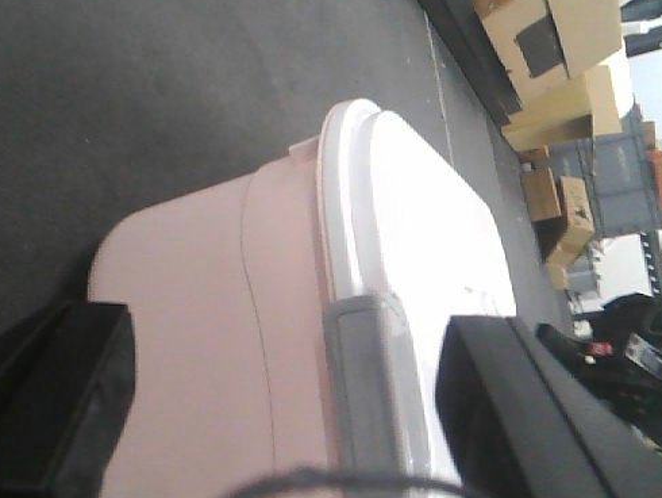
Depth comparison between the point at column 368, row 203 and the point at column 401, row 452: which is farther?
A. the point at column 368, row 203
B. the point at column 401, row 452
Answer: A
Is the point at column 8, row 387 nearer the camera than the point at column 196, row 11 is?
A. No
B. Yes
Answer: B
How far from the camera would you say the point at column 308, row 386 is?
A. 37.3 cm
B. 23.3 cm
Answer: B
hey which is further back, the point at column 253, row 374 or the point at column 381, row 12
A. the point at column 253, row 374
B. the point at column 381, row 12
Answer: B
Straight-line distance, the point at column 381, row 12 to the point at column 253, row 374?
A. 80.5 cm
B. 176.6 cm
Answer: A
